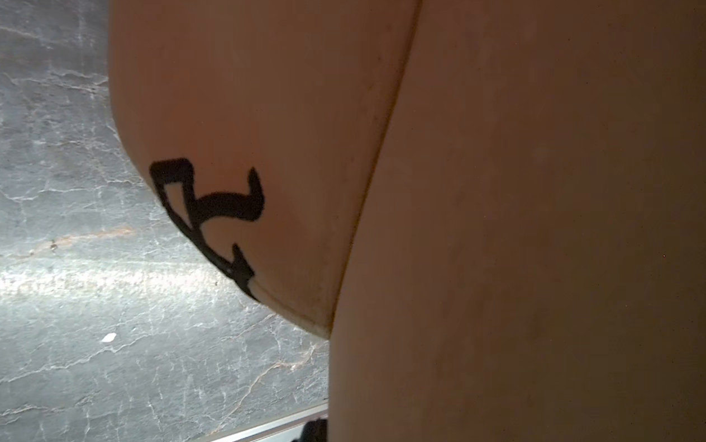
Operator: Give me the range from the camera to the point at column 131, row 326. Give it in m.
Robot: 0.271 m.
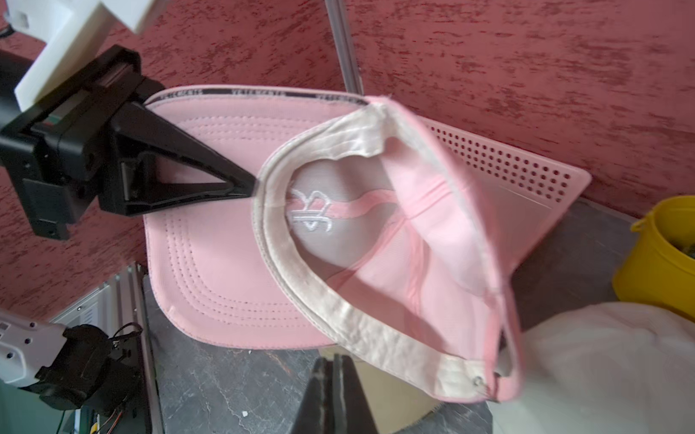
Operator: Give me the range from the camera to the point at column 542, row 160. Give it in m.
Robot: 0.464 m.
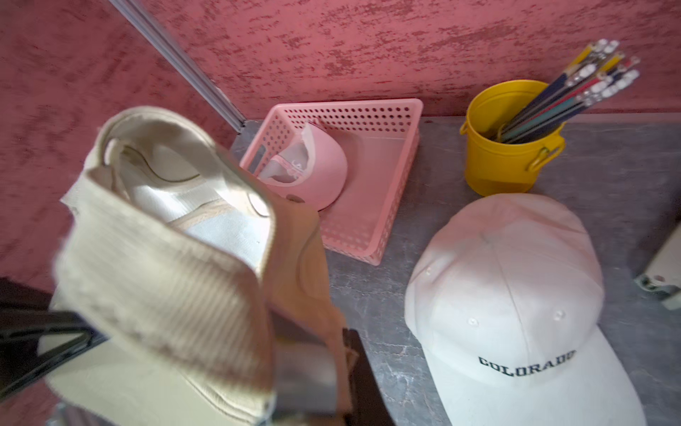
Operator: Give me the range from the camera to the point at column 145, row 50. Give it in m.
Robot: 0.561 m.
